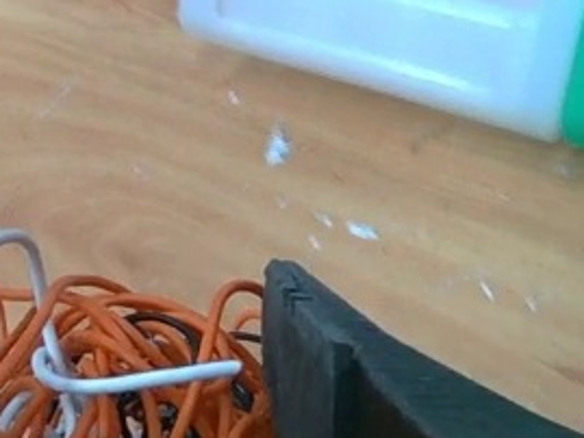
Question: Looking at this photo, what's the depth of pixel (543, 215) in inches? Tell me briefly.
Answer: 10.2 inches.

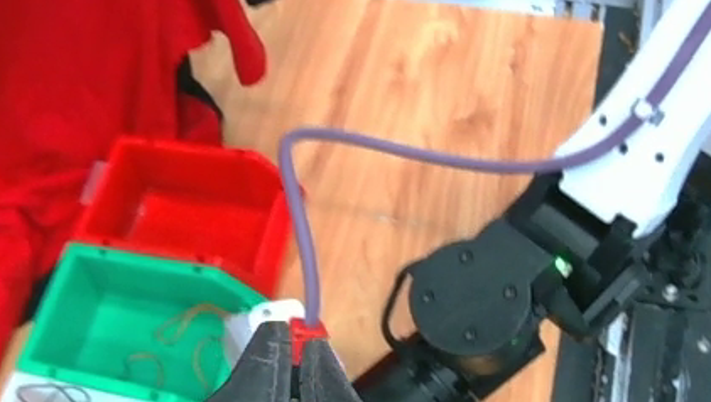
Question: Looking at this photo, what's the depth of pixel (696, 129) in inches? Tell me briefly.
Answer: 14.4 inches.

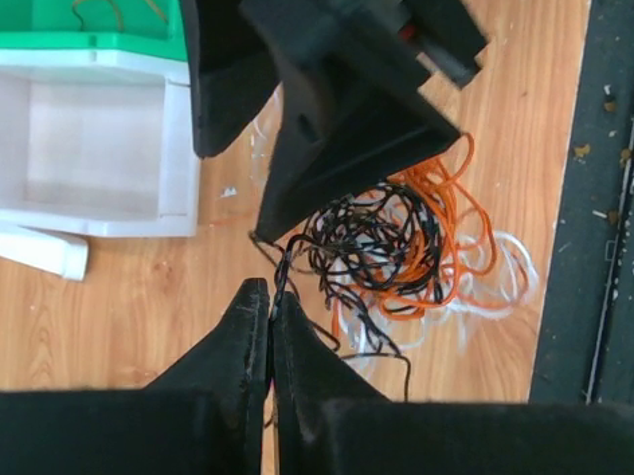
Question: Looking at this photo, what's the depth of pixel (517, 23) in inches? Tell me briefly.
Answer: 14.8 inches.

